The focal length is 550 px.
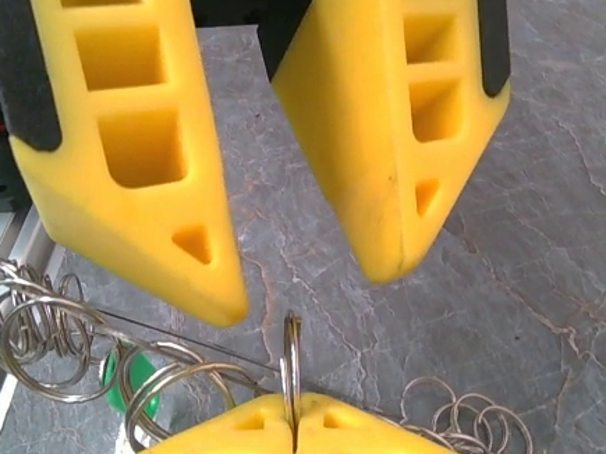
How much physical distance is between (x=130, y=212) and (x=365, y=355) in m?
0.179

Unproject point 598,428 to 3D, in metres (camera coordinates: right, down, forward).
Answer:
(0.112, 0.076, 0.207)

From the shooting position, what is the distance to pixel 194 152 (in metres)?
0.076

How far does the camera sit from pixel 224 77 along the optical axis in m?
0.388

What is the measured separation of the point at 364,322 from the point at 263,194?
0.323ft

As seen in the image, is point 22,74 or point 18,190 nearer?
point 22,74

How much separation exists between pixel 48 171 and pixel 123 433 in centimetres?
18.2

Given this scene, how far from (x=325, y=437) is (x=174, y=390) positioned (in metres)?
0.171

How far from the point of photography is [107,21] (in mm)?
69

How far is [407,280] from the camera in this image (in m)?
0.259

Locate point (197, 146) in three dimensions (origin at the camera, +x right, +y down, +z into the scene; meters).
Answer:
(-0.015, -0.011, 0.076)

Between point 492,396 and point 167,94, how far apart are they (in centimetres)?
19.3

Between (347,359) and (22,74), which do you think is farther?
(347,359)

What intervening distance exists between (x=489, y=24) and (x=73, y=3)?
6.7cm

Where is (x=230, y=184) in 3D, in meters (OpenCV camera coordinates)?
(-0.042, -0.024, 0.313)

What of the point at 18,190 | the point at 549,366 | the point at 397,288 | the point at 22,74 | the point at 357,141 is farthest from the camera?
the point at 18,190

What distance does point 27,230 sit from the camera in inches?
11.96

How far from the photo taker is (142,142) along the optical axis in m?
0.078

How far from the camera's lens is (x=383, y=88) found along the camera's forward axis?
89mm

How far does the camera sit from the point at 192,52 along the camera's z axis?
0.075 meters

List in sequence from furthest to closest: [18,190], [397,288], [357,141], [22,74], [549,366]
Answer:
[18,190] → [397,288] → [549,366] → [357,141] → [22,74]

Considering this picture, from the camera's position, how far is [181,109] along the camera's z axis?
7.4 centimetres

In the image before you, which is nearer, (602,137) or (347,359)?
(347,359)
